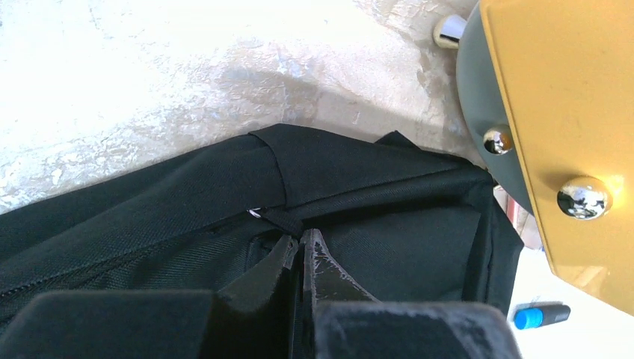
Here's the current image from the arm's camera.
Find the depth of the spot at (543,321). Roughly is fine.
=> It's roughly 43 cm from the lens.
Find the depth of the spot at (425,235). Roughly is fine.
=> It's roughly 24 cm from the lens.
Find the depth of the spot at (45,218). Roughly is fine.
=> It's roughly 18 cm from the lens.
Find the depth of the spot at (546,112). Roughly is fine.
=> It's roughly 16 cm from the lens.
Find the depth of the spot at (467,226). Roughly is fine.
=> It's roughly 26 cm from the lens.
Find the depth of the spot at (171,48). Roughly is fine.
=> It's roughly 19 cm from the lens.
